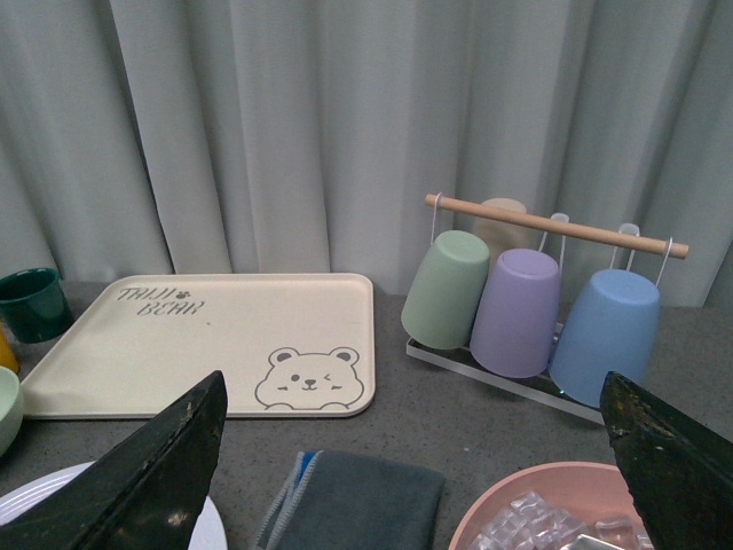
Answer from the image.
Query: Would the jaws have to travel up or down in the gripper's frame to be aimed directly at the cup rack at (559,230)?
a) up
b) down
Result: b
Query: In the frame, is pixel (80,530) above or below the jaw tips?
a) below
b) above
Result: a
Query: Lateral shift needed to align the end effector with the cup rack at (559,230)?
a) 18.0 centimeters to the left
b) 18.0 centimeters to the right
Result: b
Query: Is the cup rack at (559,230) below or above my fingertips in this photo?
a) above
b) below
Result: a
